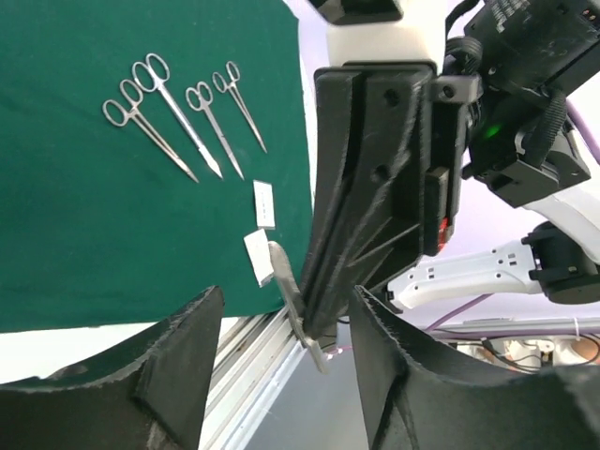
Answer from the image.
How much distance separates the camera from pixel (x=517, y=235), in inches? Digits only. 30.0
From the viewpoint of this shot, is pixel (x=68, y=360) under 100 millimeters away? no
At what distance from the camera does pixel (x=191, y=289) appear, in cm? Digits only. 39.3
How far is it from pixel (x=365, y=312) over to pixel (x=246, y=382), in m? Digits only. 0.390
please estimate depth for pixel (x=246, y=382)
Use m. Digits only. 0.451
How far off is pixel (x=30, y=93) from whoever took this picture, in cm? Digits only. 27.8
